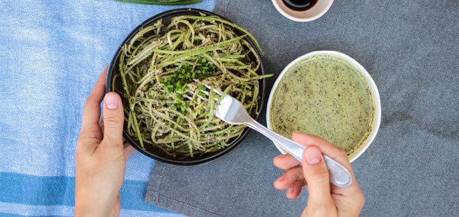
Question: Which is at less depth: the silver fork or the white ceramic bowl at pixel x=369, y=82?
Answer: the silver fork

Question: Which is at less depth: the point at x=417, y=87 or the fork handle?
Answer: the fork handle

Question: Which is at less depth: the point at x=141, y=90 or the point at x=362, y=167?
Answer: the point at x=141, y=90

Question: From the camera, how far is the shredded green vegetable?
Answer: about 564 mm

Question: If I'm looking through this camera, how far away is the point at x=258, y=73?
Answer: about 608 mm

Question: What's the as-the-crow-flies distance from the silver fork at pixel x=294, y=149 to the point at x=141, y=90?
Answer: about 173 mm

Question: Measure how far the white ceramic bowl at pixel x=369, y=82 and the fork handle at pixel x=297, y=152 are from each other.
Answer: about 150 mm

